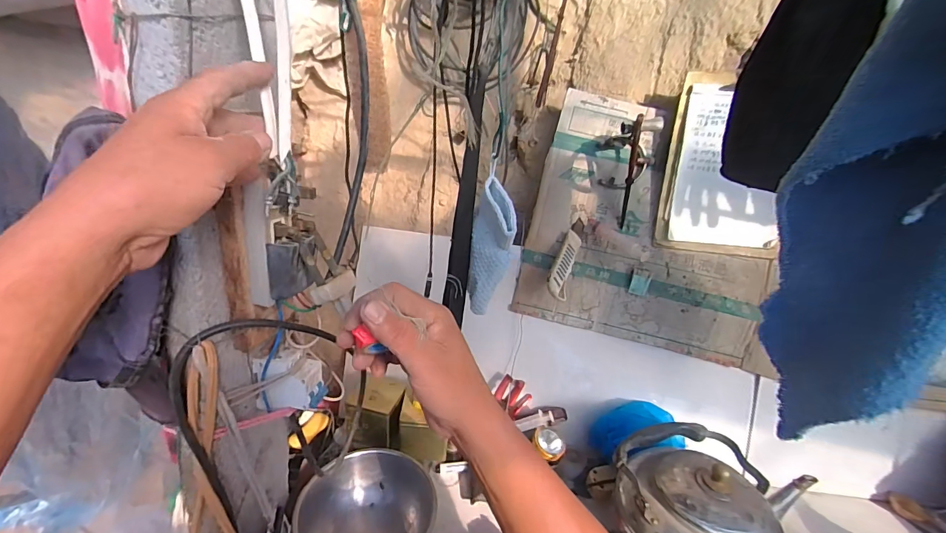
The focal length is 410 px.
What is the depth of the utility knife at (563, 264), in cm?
76.4
